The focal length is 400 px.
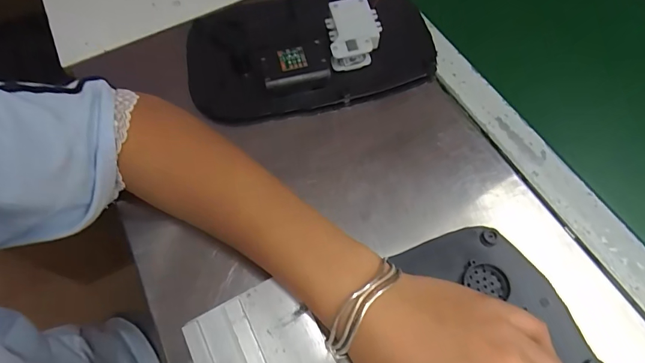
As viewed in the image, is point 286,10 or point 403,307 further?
point 286,10

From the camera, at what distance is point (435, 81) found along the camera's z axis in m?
0.37

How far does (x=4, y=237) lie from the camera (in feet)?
0.84

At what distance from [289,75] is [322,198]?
0.12 m

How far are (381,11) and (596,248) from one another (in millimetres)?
268

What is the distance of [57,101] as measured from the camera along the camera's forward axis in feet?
0.84

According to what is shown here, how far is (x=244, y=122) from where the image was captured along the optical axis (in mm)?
358

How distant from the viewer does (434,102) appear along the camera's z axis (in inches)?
14.08

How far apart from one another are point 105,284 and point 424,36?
1.02 metres

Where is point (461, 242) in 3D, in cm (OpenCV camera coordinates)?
(10.1, 4.4, 29.0)

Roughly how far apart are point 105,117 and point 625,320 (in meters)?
0.37

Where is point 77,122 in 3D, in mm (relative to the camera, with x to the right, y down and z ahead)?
(-157, -38, 253)

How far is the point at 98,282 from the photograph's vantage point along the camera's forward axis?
1.03 meters

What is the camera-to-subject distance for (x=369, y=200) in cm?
31.1

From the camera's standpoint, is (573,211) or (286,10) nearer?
(573,211)

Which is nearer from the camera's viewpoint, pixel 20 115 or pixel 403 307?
pixel 403 307

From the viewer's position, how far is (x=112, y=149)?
0.27 m

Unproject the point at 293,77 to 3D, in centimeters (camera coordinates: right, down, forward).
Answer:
(-2.5, -9.2, 35.0)

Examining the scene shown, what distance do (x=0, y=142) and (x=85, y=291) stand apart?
3.177 ft

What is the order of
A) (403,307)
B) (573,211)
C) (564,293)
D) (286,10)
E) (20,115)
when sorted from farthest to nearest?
(286,10)
(573,211)
(564,293)
(20,115)
(403,307)

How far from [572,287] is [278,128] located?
25.4cm

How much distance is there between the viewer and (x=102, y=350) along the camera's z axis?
390mm

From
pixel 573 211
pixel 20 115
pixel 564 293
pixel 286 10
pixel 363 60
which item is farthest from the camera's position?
pixel 286 10
